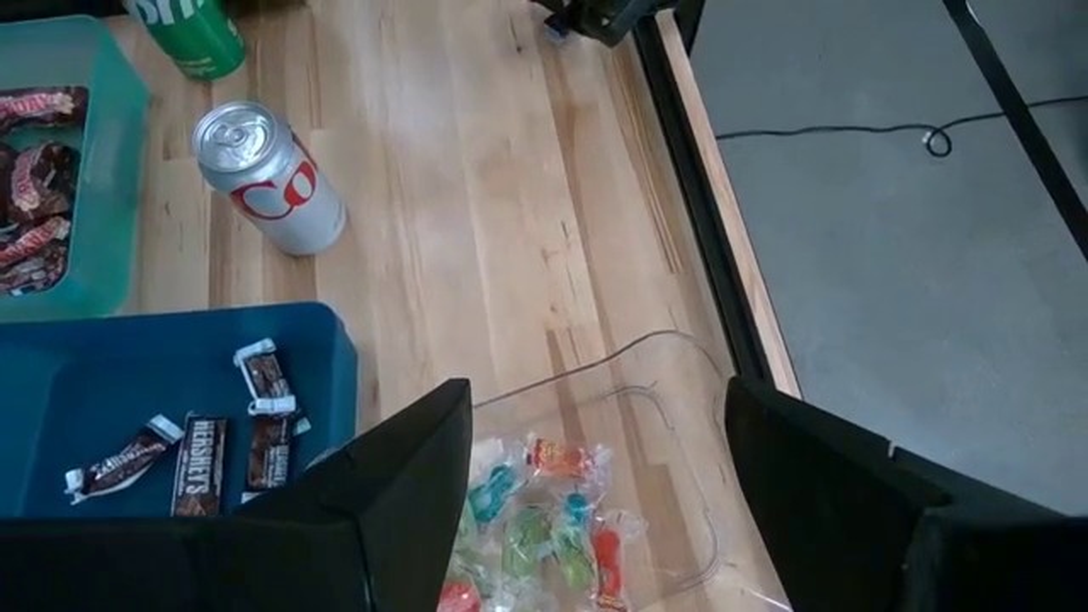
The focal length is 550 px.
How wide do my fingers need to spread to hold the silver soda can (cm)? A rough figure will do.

around 6 cm

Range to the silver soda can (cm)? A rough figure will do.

around 36 cm

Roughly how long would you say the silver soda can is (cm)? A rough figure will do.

around 13 cm

